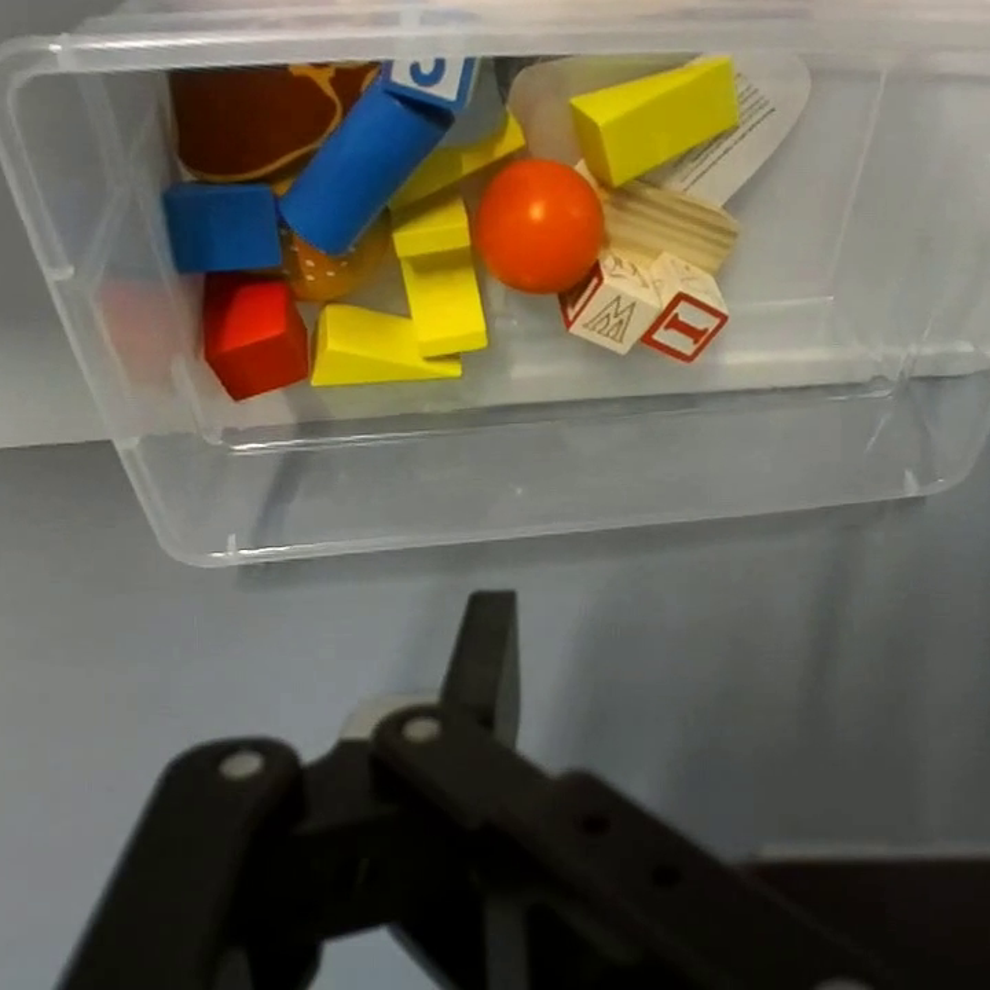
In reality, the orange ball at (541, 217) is 4.9 centimeters wide.
